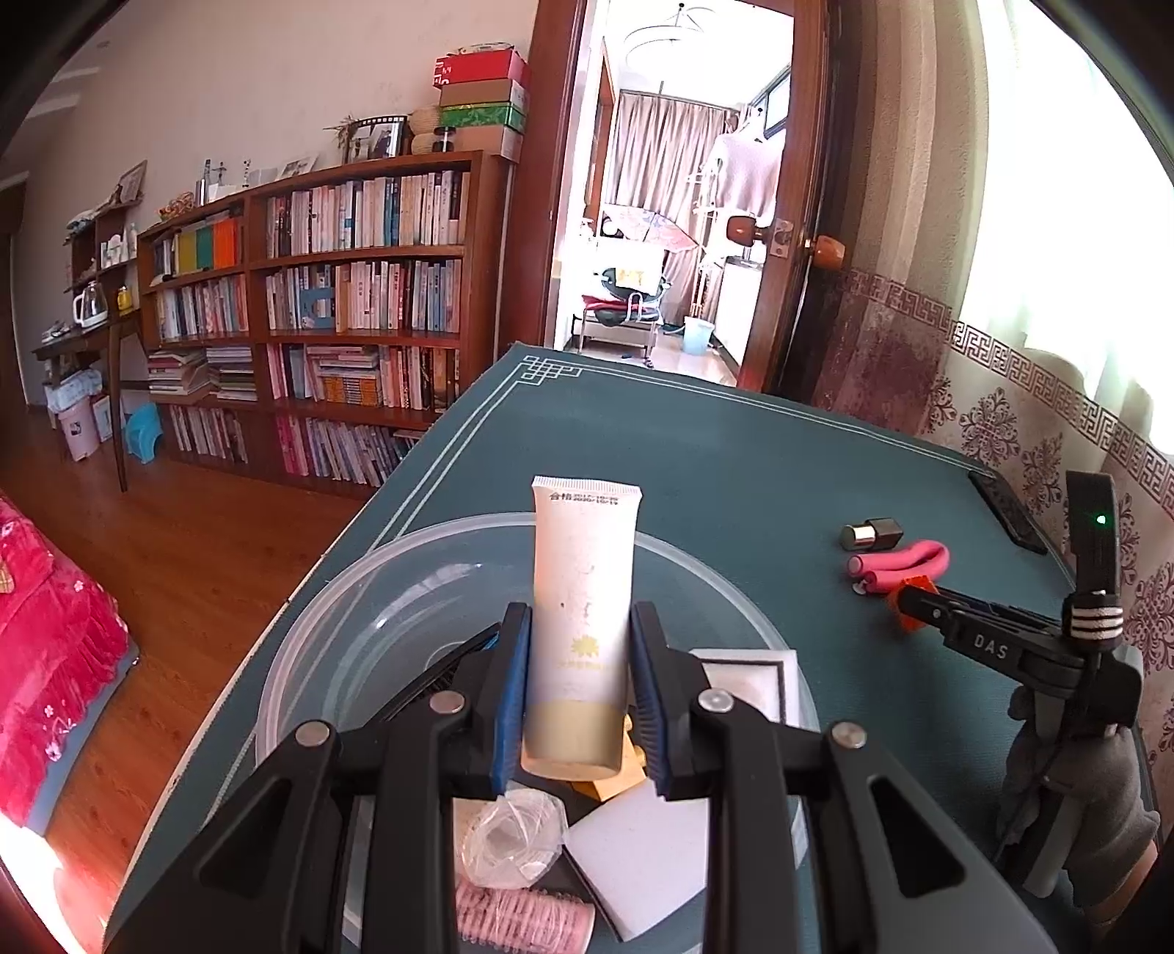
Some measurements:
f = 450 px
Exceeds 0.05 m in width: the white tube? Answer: no
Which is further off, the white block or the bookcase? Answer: the bookcase
